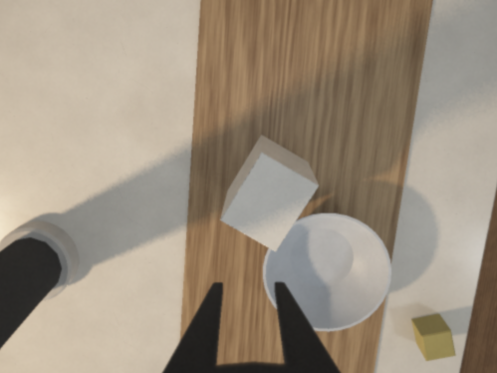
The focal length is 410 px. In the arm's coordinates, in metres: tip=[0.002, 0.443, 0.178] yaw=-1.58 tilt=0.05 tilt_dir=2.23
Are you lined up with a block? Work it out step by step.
Block: at (433, 337)
Spot straight below the gripper: (255, 166)
Error right in the image ≈ 0.193 m
Error up in the image ≈ -0.206 m
Image right, in the arm's axes = (cos(yaw), sin(yaw)) = (cos(-1.58), sin(-1.58)) = (-0.009, -1.000)
Image up, in the arm's axes = (-sin(yaw), cos(yaw)) = (1.000, -0.009)
Move = error right × image right + error up × image up = 0.193 × (-0.009, -1.000) + (-0.206) × (1.000, -0.009) = (-0.208, -0.191) m
Target = tip + move = (0.002, 0.443) + (-0.208, -0.191) = (-0.206, 0.252) m
Distance to move = √((-0.208)² + (-0.191)²) = 0.282 m
Lined up (within 0.02 m)? 0.282 ≥ 0.02, so no
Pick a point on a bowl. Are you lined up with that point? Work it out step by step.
Bowl: at (331, 270)
Spot straight below the gripper: (255, 166)
Error right in the image ≈ 0.084 m
Error up in the image ≈ -0.143 m
Image right, in the arm's axes = (cos(yaw), sin(yaw)) = (cos(-1.58), sin(-1.58)) = (-0.009, -1.000)
Image up, in the arm's axes = (-sin(yaw), cos(yaw)) = (1.000, -0.009)
Move = error right × image right + error up × image up = 0.084 × (-0.009, -1.000) + (-0.143) × (1.000, -0.009) = (-0.144, -0.083) m
Target = tip + move = (0.002, 0.443) + (-0.144, -0.083) = (-0.142, 0.360) m
Distance to move = √((-0.144)² + (-0.083)²) = 0.166 m
Lined up (within 0.02 m)? 0.166 ≥ 0.02, so no
